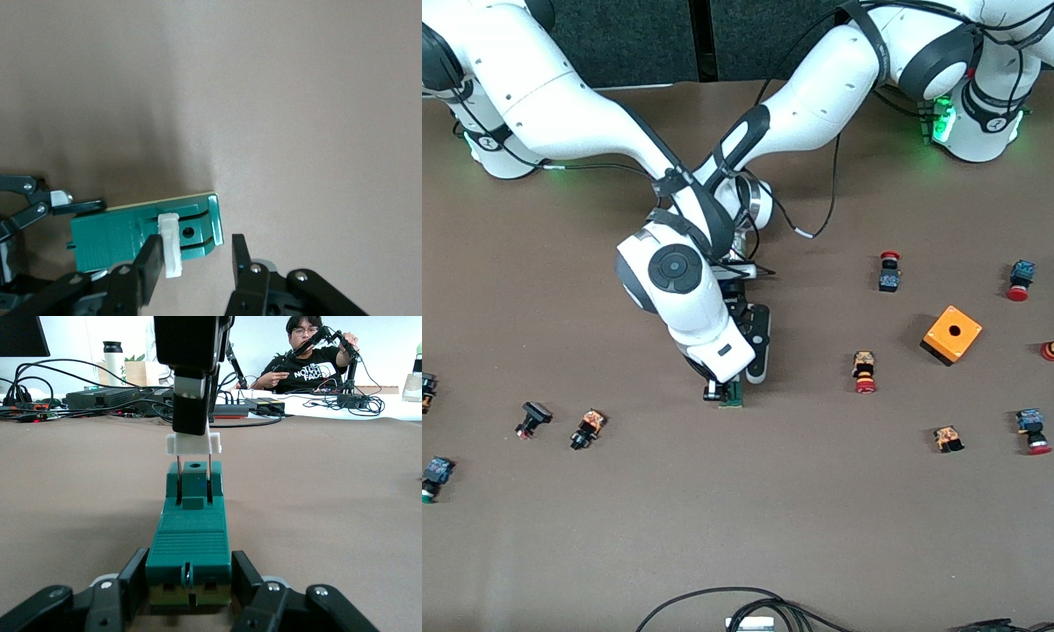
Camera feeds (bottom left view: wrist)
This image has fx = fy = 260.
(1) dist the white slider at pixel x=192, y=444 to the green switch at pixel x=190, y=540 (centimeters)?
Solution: Roughly 6.6 centimeters.
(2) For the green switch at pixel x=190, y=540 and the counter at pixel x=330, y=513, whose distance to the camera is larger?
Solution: the counter
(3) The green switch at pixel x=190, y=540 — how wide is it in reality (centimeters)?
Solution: 4.2 centimeters, roughly.
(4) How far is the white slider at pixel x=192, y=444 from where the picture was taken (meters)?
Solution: Its depth is about 0.174 meters.
